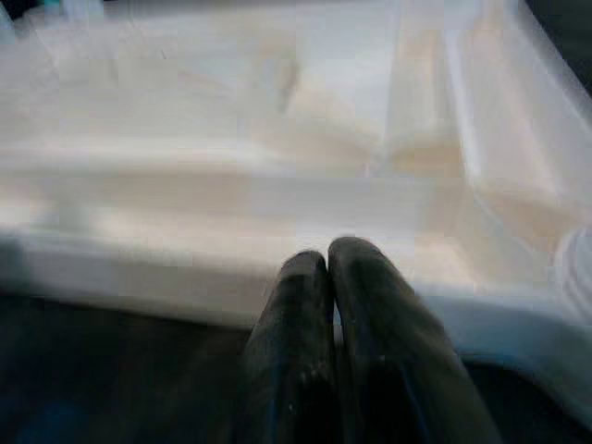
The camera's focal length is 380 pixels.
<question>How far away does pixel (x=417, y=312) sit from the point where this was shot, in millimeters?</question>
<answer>I'd estimate 67 mm.</answer>
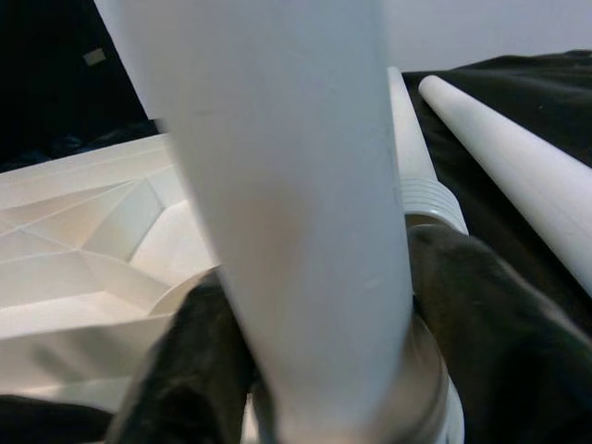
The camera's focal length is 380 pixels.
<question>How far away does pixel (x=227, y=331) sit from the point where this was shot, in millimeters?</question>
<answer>I'd estimate 62 mm.</answer>
